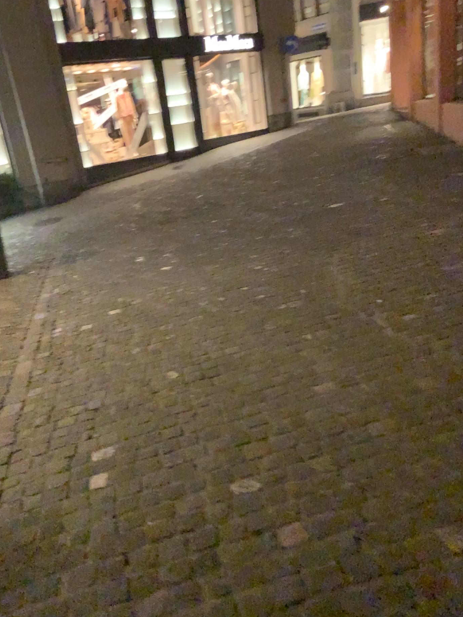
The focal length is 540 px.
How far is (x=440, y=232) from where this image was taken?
4.59 meters

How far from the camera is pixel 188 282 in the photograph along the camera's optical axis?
4677 millimetres

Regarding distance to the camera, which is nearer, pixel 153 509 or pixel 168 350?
pixel 153 509

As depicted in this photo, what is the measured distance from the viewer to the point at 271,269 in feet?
14.8

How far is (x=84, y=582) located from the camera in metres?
1.73

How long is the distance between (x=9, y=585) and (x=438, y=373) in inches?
75.8

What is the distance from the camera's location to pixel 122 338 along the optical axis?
3.77 meters

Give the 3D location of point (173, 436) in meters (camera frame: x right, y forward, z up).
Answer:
(-0.26, 2.44, -0.58)

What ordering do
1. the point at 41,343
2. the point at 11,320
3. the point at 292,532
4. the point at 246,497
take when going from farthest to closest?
the point at 11,320 → the point at 41,343 → the point at 246,497 → the point at 292,532

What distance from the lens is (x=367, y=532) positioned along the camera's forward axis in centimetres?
171

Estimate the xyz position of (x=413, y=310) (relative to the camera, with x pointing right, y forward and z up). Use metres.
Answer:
(1.08, 3.20, -0.01)

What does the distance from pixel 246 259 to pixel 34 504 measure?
317 cm

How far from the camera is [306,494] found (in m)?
1.93

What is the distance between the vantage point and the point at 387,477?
1.93 meters

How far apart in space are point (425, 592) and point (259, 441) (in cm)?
92

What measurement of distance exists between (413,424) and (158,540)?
109cm

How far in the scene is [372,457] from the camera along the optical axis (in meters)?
2.05

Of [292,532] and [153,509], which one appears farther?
[153,509]

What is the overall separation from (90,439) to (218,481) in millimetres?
789

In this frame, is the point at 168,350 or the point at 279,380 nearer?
the point at 279,380

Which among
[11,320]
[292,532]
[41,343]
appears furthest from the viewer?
[11,320]

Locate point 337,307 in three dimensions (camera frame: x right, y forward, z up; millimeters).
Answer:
(683, 3479, 4)

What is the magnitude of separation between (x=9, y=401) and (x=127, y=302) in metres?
1.53
